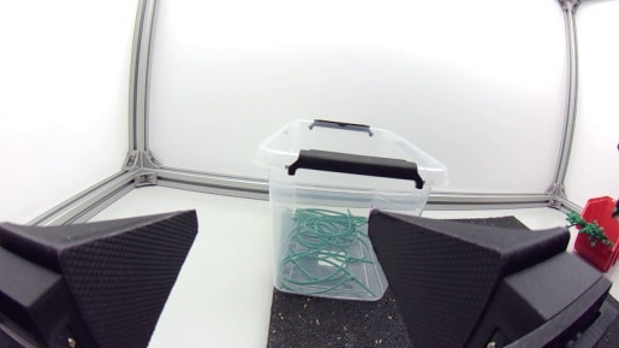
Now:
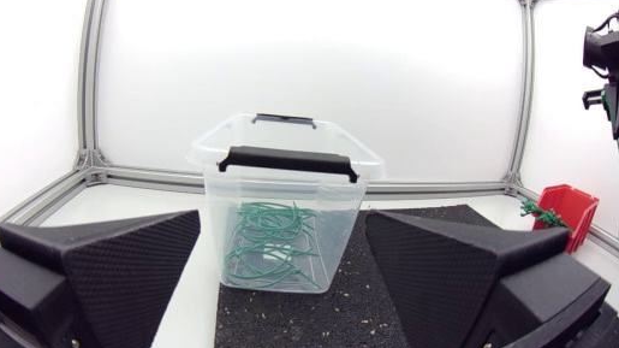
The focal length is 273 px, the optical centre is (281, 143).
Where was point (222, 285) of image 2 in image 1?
[277, 290]
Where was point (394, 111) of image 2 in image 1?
[446, 120]
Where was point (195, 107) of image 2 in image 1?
[249, 112]
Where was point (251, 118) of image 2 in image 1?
[308, 124]
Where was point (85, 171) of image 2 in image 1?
[135, 172]
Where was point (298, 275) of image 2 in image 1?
[353, 282]
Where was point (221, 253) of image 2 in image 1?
[277, 258]
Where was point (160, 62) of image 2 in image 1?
[214, 66]
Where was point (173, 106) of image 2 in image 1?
[227, 110]
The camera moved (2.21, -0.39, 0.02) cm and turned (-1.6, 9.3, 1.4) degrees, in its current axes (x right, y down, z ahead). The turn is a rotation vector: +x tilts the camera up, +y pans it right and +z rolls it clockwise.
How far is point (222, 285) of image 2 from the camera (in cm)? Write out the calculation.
Match in image 1: (277, 290)
Lens distortion: too large to triangulate
Depth by eye ≈ 29.4 cm
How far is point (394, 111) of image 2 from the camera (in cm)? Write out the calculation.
Match in image 1: (446, 120)
Lens distortion: too large to triangulate
Depth by eye ≈ 65.2 cm
